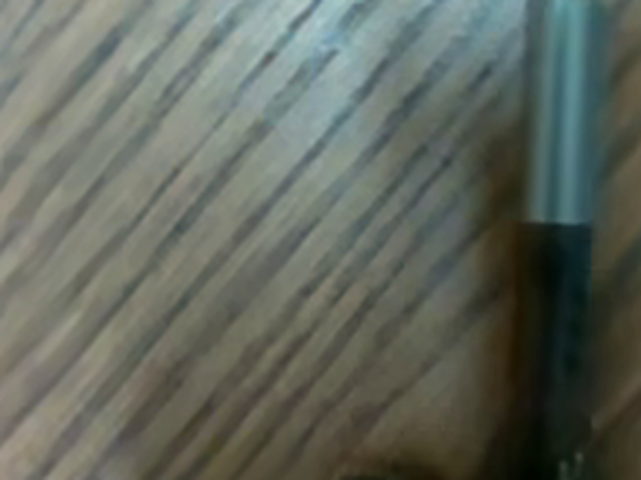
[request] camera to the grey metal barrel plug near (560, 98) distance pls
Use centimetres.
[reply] 9.0 cm or so.
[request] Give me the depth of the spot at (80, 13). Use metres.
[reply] I'd say 0.105 m.
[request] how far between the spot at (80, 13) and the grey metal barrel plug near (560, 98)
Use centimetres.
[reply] ~5.1 cm
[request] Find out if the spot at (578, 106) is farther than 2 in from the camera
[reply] Yes
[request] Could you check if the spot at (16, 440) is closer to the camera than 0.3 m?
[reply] Yes
